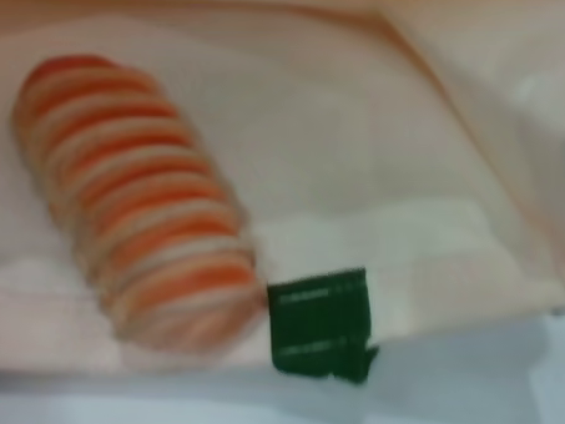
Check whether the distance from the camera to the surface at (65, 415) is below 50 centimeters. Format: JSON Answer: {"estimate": true}
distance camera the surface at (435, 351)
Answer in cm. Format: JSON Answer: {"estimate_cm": 31.8}
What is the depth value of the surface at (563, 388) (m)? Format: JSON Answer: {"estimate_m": 0.315}
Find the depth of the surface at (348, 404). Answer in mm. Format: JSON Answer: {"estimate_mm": 297}
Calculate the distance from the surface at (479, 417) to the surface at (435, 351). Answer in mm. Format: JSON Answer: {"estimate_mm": 32}
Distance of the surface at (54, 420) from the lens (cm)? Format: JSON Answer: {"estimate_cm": 27.6}
